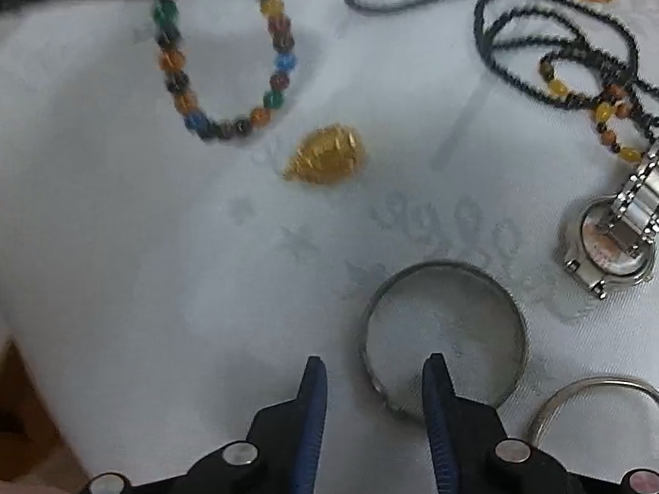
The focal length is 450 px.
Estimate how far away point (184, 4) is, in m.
0.207
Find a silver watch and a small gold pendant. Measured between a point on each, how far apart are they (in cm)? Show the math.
Silver watch: pixel (625, 225), depth ≈ 10.5 cm
Small gold pendant: pixel (327, 153), depth ≈ 14.1 cm
Offset in the image plane ≈ 8.5 cm
Depth offset = 14.1 - 10.5 = 3.6 cm
Distance = sqrt(offset in the image plane^2 + depth offset^2) = sqrt(8.5^2 + 3.6^2) = 9.2 cm
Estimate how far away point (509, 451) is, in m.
0.075
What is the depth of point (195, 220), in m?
0.148
